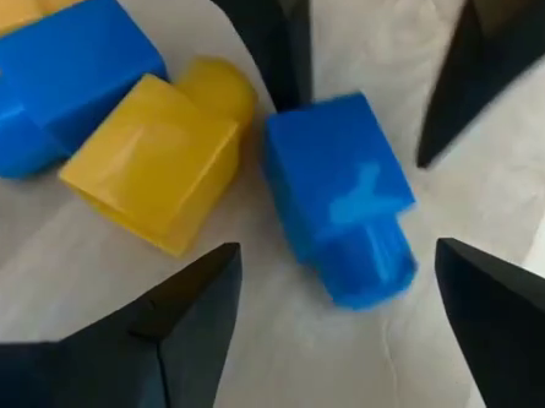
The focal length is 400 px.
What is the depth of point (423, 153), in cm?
13.4
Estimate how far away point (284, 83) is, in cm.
11.3
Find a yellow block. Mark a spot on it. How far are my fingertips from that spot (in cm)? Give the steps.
Where the fingertips would meet: pixel (335, 257), depth ≈ 10.9 cm
Yellow block: pixel (153, 157), depth ≈ 10.2 cm
Forward = object depth - fingertip depth = 10.2 - 10.9 = -0.7 cm
Right of the fingertips ≈ -4.7 cm
Down from the fingertips ≈ -2.7 cm
Total distance = sqrt(forward^2 + right^2 + down^2) = sqrt((-0.7)^2 + (-4.7)^2 + (-2.7)^2) = 5.5 cm
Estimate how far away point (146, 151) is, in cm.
10.2
